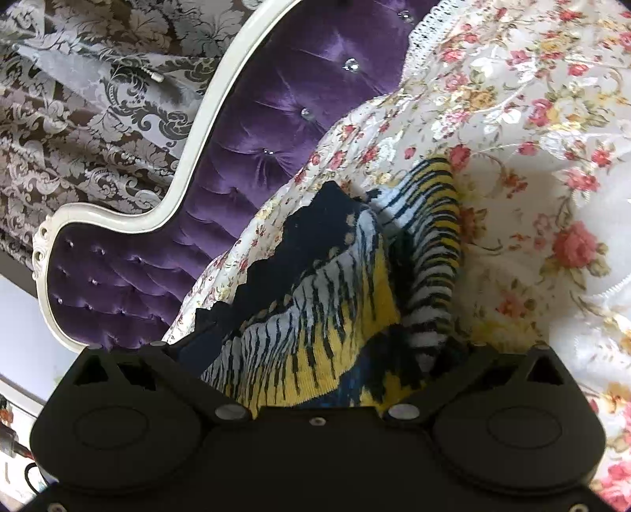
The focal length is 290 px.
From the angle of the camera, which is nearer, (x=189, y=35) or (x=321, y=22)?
(x=321, y=22)

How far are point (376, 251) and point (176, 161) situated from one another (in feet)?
1.628

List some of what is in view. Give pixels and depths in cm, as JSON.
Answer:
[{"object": "floral bedspread", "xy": [552, 177], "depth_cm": 10.3}]

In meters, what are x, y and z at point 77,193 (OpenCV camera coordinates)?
(-0.637, -0.167, 0.570)

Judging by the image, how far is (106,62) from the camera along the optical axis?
29.1 centimetres

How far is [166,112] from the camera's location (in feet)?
1.269

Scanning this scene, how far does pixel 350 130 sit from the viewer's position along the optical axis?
0.334 m

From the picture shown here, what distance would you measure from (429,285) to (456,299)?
19mm

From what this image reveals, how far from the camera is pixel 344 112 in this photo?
0.349 metres

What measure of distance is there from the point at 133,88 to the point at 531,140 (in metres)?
0.503

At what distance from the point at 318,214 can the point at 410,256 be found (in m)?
0.098

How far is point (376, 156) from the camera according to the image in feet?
0.817

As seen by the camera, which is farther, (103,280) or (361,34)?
(103,280)

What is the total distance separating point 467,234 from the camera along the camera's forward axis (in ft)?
0.446

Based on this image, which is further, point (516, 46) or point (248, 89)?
point (248, 89)

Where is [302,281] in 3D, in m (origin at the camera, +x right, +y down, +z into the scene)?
(-0.011, 0.016, 0.199)

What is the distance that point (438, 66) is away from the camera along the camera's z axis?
22.7 cm

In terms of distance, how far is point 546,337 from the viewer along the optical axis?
3.27 inches
